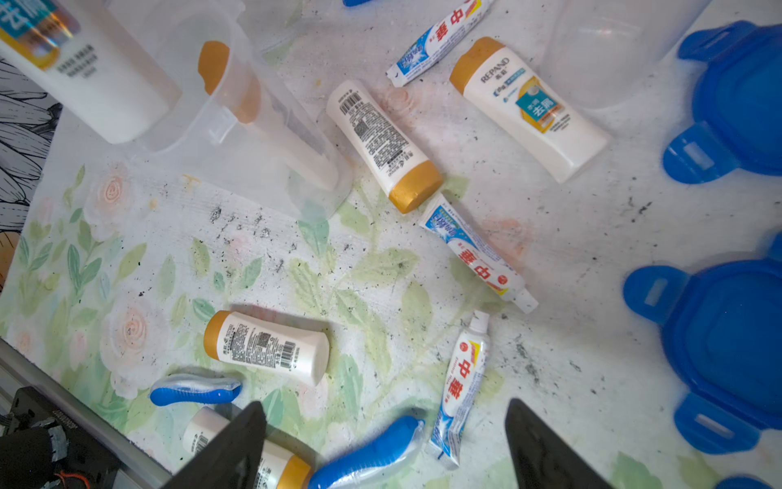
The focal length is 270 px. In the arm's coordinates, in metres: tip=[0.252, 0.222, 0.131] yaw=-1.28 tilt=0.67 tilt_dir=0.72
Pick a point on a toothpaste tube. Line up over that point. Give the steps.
Toothpaste tube: at (463, 381)
Spot straight below the gripper: (435, 349)
Gap right in the image ~ 0.022 m
Gap up in the image ~ -0.017 m
Image right, in the arm's axes = (cos(yaw), sin(yaw)) = (cos(-1.28), sin(-1.28)) = (0.287, -0.958)
Image up, in the arm's axes = (-sin(yaw), cos(yaw)) = (0.958, 0.287)
Move = gap right * image right + gap up * image up = 0.022 * (0.287, -0.958) + (-0.017) * (0.958, 0.287) = (-0.010, -0.026) m
Target = tip + move = (0.252, 0.222) + (-0.010, -0.026) = (0.242, 0.196) m
Distance to move = sqrt((-0.010)**2 + (-0.026)**2) = 0.028 m
Lined up already (within 0.02 m)? 0.028 >= 0.02, so no
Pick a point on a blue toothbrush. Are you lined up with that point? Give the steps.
Blue toothbrush: at (372, 454)
Spot straight below the gripper: (435, 349)
Gap right in the image ~ -0.045 m
Gap up in the image ~ -0.071 m
Image right, in the arm's axes = (cos(yaw), sin(yaw)) = (cos(-1.28), sin(-1.28)) = (0.287, -0.958)
Image up, in the arm's axes = (-sin(yaw), cos(yaw)) = (0.958, 0.287)
Move = gap right * image right + gap up * image up = -0.045 * (0.287, -0.958) + (-0.071) * (0.958, 0.287) = (-0.081, 0.023) m
Target = tip + move = (0.252, 0.222) + (-0.081, 0.023) = (0.171, 0.245) m
Distance to move = sqrt((-0.081)**2 + 0.023**2) = 0.084 m
Lined up (within 0.02 m)? 0.084 >= 0.02, so no
